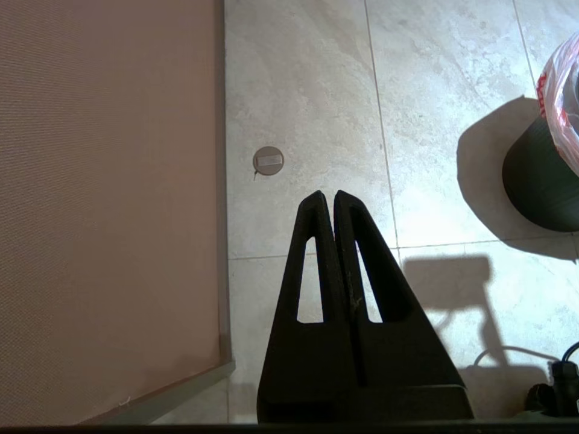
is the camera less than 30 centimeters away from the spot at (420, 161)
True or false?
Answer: False.
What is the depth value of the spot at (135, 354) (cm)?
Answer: Approximately 36 centimeters.
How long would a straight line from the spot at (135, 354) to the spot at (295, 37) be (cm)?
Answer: Approximately 68 centimeters.
